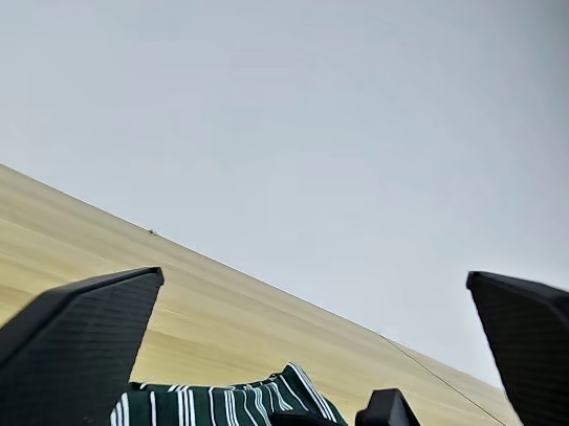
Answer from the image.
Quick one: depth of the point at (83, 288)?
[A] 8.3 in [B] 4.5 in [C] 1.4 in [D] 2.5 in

[D]

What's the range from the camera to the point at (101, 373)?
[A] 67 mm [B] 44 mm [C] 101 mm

[A]

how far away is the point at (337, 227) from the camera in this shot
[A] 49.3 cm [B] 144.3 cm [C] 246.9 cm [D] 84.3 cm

[D]

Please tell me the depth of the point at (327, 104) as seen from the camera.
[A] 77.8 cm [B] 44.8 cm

[A]

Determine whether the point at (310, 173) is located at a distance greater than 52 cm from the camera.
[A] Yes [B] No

[A]

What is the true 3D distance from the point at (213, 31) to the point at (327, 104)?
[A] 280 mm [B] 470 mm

[A]

